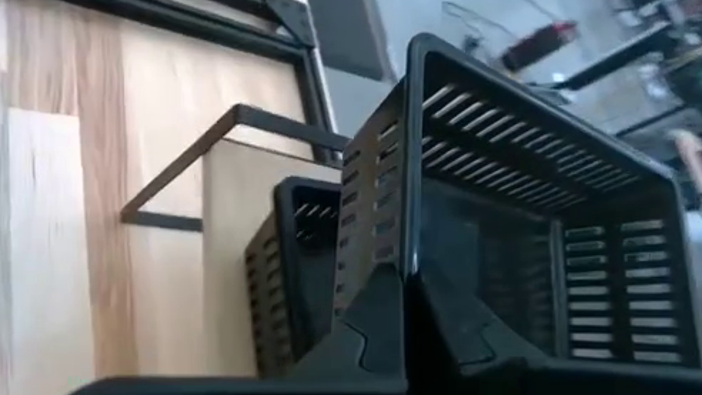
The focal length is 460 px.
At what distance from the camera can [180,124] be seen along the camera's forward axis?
40.8 cm

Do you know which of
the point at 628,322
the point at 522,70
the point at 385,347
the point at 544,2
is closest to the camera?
the point at 385,347

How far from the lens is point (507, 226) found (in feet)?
0.705

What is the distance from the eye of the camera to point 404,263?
0.341ft

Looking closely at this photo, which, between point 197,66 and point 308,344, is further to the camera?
point 197,66

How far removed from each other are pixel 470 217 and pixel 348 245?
0.084m

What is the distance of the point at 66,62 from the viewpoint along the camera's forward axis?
0.359 meters

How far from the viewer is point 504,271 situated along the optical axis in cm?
20.7

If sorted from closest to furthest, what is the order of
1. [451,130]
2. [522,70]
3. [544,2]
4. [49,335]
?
[451,130], [49,335], [522,70], [544,2]

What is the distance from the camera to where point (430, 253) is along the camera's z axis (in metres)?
0.184

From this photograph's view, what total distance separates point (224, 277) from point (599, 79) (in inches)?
124.50

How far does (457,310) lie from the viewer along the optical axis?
7.9 centimetres

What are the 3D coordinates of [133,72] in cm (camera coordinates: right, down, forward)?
(-18.8, -10.8, 39.7)

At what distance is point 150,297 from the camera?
0.336 metres

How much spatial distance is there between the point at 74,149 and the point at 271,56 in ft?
0.798

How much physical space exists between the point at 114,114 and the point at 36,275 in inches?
5.54

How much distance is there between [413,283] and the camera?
9.7cm

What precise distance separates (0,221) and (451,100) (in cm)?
29.5

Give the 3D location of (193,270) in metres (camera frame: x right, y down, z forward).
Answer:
(-0.126, 0.058, 0.367)

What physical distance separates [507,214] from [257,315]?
0.124 metres

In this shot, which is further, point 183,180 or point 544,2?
point 544,2

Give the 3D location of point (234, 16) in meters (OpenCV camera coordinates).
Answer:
(-0.126, -0.196, 0.500)
